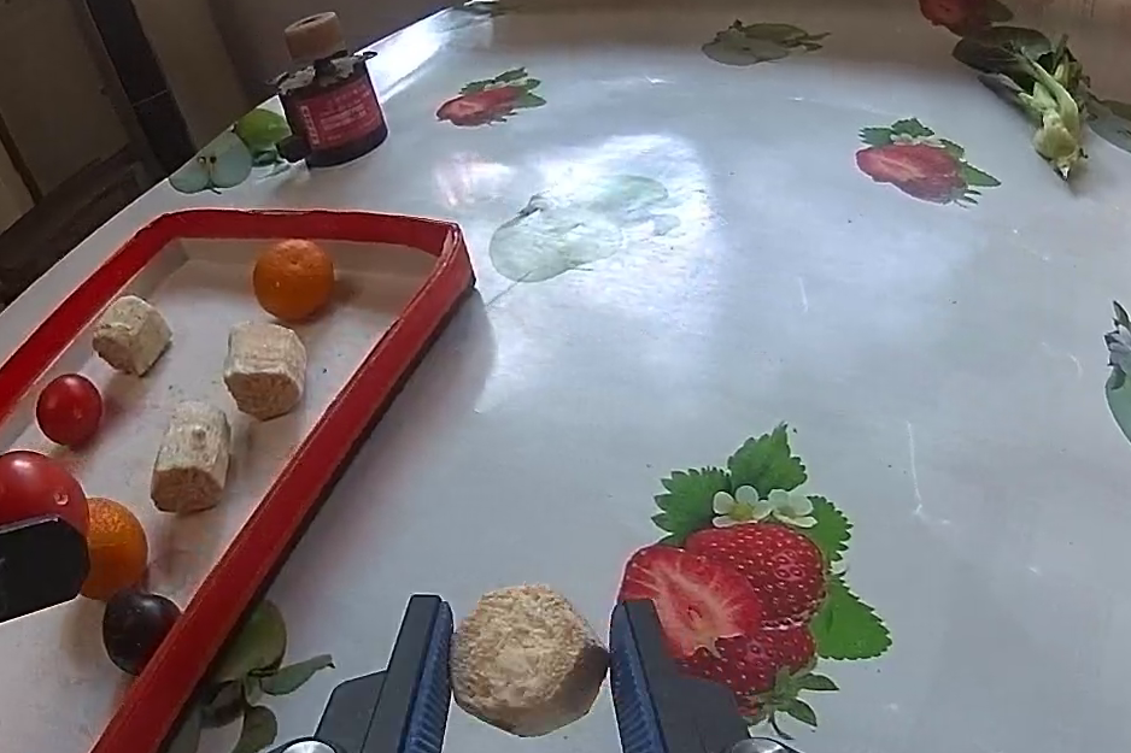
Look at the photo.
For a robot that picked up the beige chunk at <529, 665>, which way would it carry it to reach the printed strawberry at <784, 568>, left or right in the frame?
right

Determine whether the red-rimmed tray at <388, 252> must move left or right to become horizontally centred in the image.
right

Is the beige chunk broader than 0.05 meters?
no

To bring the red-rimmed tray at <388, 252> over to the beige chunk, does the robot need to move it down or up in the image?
down

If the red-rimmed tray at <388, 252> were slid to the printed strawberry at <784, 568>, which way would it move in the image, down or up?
down

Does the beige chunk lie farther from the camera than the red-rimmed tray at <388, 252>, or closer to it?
closer

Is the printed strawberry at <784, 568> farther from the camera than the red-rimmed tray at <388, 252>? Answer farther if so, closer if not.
closer

